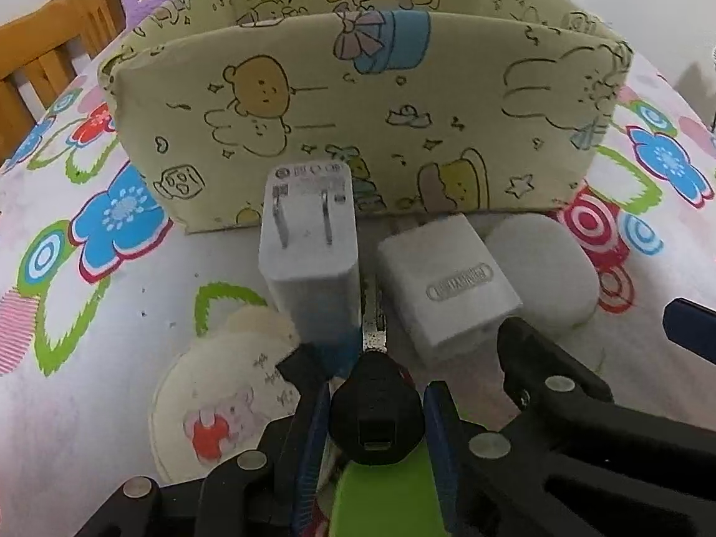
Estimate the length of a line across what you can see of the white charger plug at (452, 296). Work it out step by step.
True span ≈ 5.0 cm
Edge pixels: (415, 228), (479, 345)
Span in the image = √((479 - 415)² + (345 - 228)²) = 133 px
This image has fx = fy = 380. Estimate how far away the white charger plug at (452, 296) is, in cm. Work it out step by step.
Distance from the camera = focal length · true span / span in the image = 380 · 5.0 / 133 = 14.3 cm
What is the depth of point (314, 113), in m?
0.12
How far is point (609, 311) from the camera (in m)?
0.15
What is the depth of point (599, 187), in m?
0.19
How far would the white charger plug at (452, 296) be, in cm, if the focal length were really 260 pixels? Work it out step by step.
Distance from the camera = focal length · true span / span in the image = 260 · 5.0 / 133 = 9.8 cm
